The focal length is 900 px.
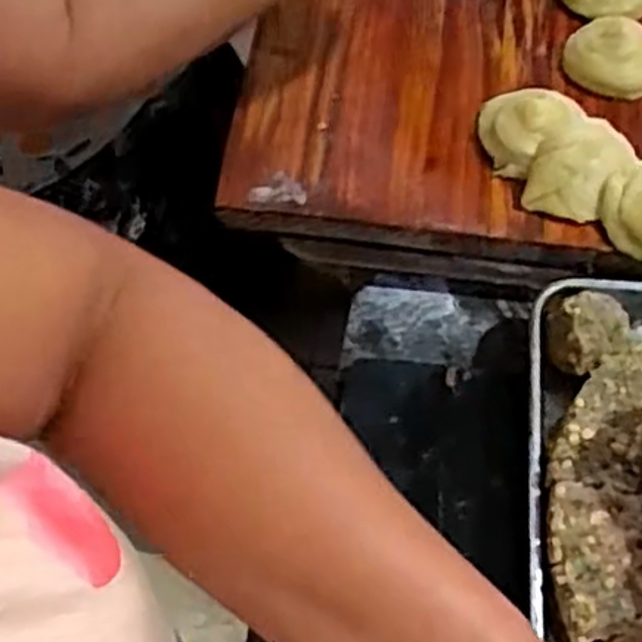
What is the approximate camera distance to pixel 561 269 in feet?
2.258

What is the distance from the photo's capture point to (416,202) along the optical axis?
2.318ft

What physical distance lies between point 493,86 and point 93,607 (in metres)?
0.611

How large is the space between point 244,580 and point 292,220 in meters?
0.451

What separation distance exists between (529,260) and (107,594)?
500 mm

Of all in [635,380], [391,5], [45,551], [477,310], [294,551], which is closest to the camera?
[45,551]

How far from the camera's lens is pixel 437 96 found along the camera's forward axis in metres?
0.748

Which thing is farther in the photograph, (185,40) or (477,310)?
(477,310)

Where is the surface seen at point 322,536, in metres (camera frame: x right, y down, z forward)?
(0.001, 0.066, 0.279)

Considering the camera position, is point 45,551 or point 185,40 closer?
point 45,551

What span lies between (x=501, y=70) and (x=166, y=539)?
0.578 metres

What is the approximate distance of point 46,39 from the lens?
501 mm

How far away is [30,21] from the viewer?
1.599 ft

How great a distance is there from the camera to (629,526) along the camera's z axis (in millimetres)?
541

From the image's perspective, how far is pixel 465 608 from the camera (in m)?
0.271

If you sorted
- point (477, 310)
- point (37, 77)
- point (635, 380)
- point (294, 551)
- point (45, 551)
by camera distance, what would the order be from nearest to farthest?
point (45, 551)
point (294, 551)
point (37, 77)
point (635, 380)
point (477, 310)

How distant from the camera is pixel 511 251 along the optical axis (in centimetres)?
69.3

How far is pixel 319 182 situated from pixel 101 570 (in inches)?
19.24

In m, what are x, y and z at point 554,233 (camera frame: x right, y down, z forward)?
(0.179, -0.067, 0.680)

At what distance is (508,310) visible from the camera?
71.2cm

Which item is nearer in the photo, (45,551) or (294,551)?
(45,551)

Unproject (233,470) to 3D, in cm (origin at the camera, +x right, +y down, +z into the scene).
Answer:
(-2.7, 4.7, 28.8)

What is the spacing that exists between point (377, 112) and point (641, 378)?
30.6 cm
